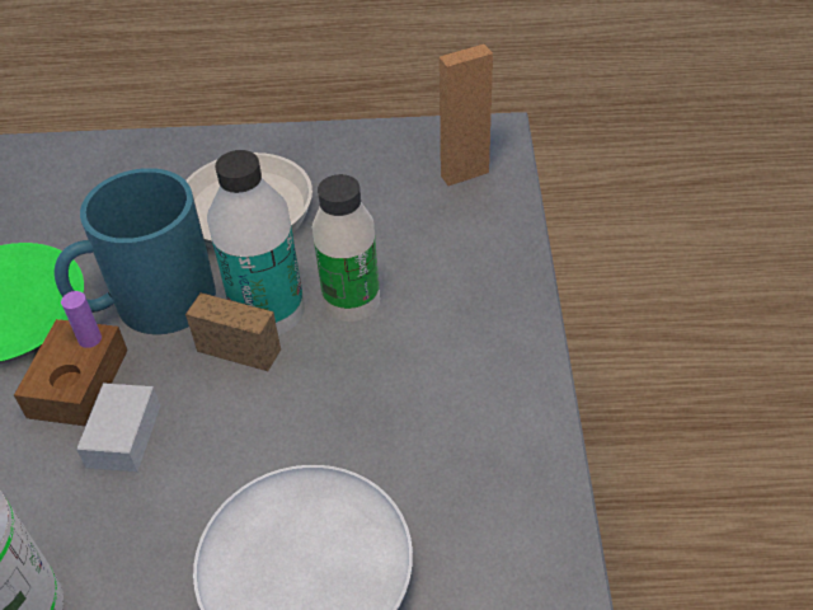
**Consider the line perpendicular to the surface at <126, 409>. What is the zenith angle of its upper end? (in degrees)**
0°

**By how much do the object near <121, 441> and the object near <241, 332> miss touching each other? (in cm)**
5.4 centimetres

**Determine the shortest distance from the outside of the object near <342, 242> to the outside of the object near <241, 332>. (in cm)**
4.9 centimetres

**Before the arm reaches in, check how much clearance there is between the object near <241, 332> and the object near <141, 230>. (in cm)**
1.5 centimetres

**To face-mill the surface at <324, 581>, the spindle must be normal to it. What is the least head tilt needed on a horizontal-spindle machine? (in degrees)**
90°

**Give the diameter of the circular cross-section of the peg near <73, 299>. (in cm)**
1.7 centimetres

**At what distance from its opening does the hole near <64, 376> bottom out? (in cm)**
0.9 centimetres

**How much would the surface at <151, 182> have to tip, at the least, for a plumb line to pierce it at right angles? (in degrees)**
90°

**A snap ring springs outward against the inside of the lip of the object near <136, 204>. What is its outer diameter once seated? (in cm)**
7.3 centimetres

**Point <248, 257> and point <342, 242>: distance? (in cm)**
6.7 centimetres

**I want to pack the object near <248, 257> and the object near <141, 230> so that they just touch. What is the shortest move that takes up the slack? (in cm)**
1.5 centimetres

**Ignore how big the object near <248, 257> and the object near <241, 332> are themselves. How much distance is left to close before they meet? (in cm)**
0.5 centimetres

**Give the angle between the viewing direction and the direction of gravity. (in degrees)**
43°

